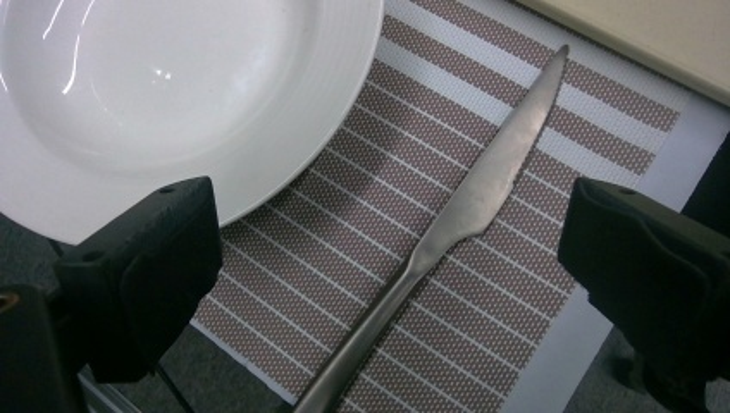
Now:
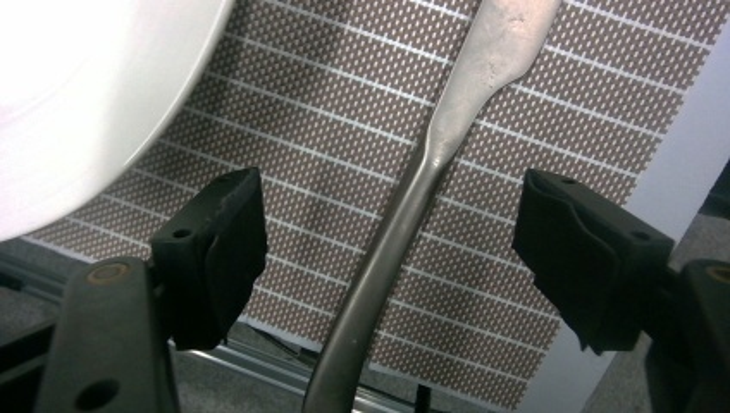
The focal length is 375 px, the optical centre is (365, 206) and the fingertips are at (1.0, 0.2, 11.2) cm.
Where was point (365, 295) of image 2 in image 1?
[342, 363]
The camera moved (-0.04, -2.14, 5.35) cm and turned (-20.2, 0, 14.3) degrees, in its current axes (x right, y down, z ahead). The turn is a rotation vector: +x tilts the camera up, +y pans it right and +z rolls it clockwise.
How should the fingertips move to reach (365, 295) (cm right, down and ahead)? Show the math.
In image 1: (342, 363)
Lens distortion: small
Without the rotation = (342, 363) rotated by (20.2, 0, -14.3) degrees = (364, 224)
Parallax in y = 224 − 295 = -71 px
Pixels from centre = 224 − 206 = 18 px
Depth = (focal length × move down − pixels from centre × move ahead) / parallax = (375 × (-2.14) − 18 × 5.35) / (-71) = (-802.5 − 96.3) / (-71) = -898.8 / (-71) = 12.7 cm
Right of the camera = (x − centre x) × depth / focal length = (365 − 365) × 12.7 / 375 = 0.0 cm
Down from the camera = (y − centre y) × depth / focal length = (295 − 206) × 12.7 / 375 = 3.0 cm
Offset = (right, down, depth) − fingertips = (0.0, 3.0, 12.7) − (1.0, 0.2, 11.2) = (-1.0, 2.8, 1.5) cm
Between the fingers? no
